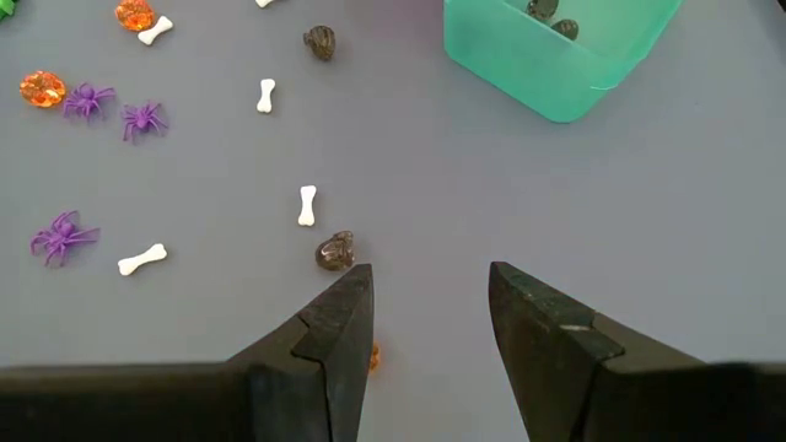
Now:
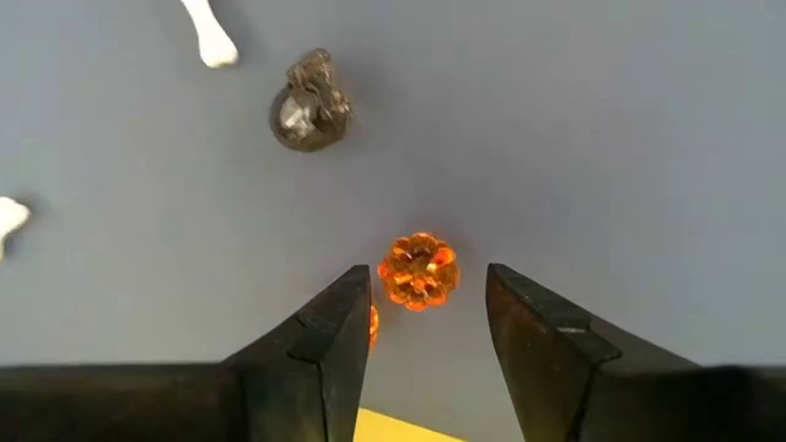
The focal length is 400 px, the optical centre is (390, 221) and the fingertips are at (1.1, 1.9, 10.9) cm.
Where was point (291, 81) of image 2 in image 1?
[334, 237]
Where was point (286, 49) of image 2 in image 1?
[335, 228]
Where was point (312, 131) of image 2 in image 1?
[336, 258]
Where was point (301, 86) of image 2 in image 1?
[338, 240]
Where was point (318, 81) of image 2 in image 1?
[346, 240]
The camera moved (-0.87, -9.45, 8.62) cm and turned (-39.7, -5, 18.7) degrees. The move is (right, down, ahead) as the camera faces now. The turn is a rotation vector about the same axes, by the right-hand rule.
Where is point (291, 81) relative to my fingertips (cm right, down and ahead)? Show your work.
Match in image 1: (334, 237)
Lens distortion: small
Corrected for the turn = (334, 237) rotated by (39.7, 5, -18.7) degrees = (318, -59)
Shift in y = -59 - 81 = -140 px
Pixels from centre = -59 - 221 = -280 px
Depth = (focal length * move down - pixels from centre * move ahead) / shift = (400 * (-9.45) - (-280) * 8.62) / (-140) = (-3780 - (-2413.6)) / (-140) = -1366.4 / (-140) = 9.8 cm
Right of the camera = (x - centre x) * depth / focal length = (291 - 390) * 9.8 / 400 = -2.4 cm
Down from the camera = (y - centre y) * depth / focal length = (81 - 221) * 9.8 / 400 = -3.4 cm
From the fingertips = (right, down, depth) - fingertips = (-2.4, -3.4, 9.8) - (1.1, 1.9, 10.9) = (-3.5, -5.3, -1.1) cm
Would the fingertips close on that exact spot? no
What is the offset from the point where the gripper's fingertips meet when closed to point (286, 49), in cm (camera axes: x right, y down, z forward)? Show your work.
Match in image 1: (335, 228)
Lens distortion: small
Corrected for the turn = (335, 228) rotated by (39.7, 5, -18.7) degrees = (314, -73)
Shift in y = -73 - 49 = -122 px
Pixels from centre = -73 - 221 = -294 px
Depth = (focal length * move down - pixels from centre * move ahead) / shift = (400 * (-9.45) - (-294) * 8.62) / (-122) = (-3780 - (-2534.28)) / (-122) = -1245.72 / (-122) = 10.2 cm
Right of the camera = (x - centre x) * depth / focal length = (286 - 390) * 10.2 / 400 = -2.7 cm
Down from the camera = (y - centre y) * depth / focal length = (49 - 221) * 10.2 / 400 = -4.4 cm
From the fingertips = (right, down, depth) - fingertips = (-2.7, -4.4, 10.2) - (1.1, 1.9, 10.9) = (-3.8, -6.3, -0.7) cm
Would the fingertips close on that exact spot? no
